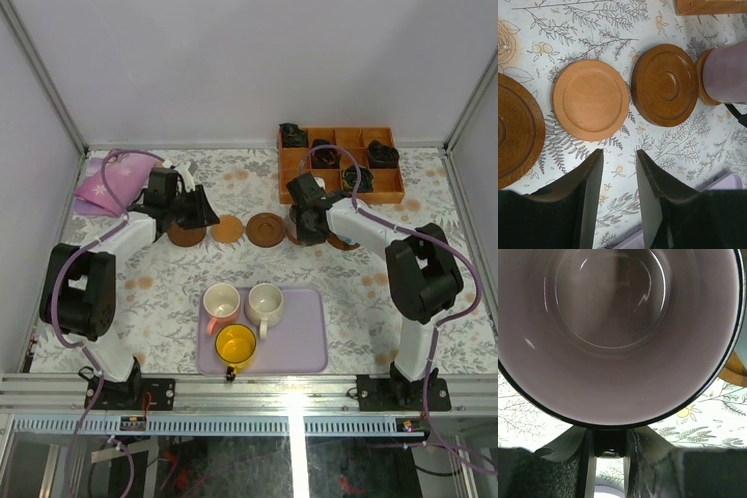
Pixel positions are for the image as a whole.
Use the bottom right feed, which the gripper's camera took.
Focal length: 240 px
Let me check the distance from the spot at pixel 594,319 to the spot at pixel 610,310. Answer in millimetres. My estimate is 12 millimetres.
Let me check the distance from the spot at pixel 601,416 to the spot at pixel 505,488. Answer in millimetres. My estimate is 66 millimetres.
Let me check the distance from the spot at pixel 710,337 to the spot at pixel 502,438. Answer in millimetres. My estimate is 194 millimetres.
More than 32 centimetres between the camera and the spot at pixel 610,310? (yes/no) No.
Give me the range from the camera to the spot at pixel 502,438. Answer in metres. Maybe 0.203 metres.
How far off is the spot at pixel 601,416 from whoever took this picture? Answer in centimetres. Somewhere near 9.6 centimetres.
